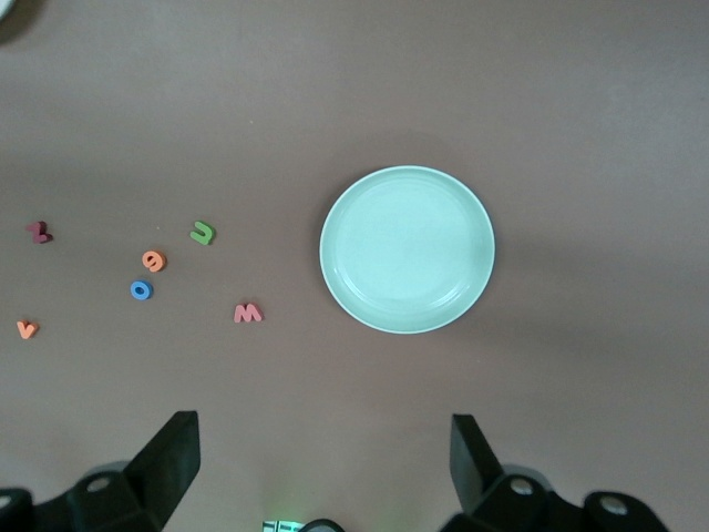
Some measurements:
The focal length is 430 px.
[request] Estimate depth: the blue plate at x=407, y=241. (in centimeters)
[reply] 50.4 centimeters
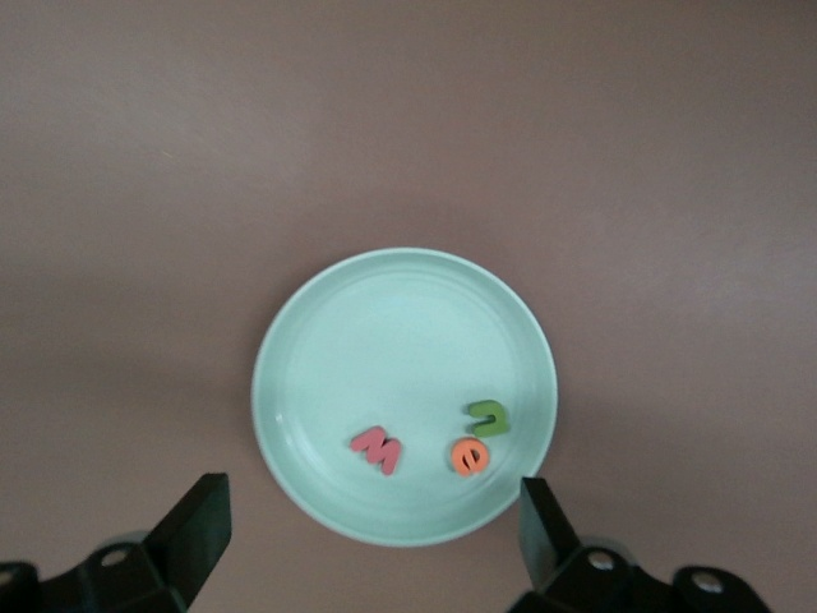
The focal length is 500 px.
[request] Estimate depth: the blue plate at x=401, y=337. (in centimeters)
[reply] 33.6 centimeters
